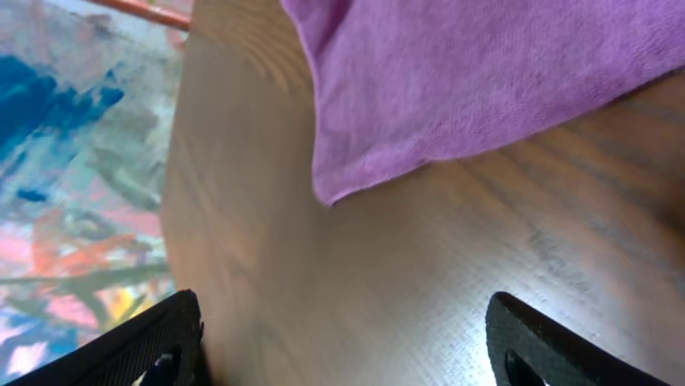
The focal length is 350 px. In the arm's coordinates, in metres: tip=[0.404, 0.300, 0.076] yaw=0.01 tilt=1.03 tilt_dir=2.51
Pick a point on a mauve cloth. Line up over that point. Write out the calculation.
Mauve cloth: at (447, 75)
Going straight down, the gripper lands at: (499, 289)
Error right in the image ~ -0.022 m
Error up in the image ~ 0.101 m
Image right, in the arm's axes = (cos(yaw), sin(yaw)) = (cos(0.01), sin(0.01)) = (1.000, 0.010)
Image up, in the arm's axes = (-sin(yaw), cos(yaw)) = (-0.010, 1.000)
Move = error right * image right + error up * image up = -0.022 * (1.000, 0.010) + 0.101 * (-0.010, 1.000) = (-0.023, 0.101) m
New position = tip + move = (0.404, 0.300) + (-0.023, 0.101) = (0.381, 0.401) m
Distance to move = sqrt((-0.023)**2 + 0.101**2) = 0.104 m
Already lined up (within 0.02 m)? 0.104 >= 0.02, so no
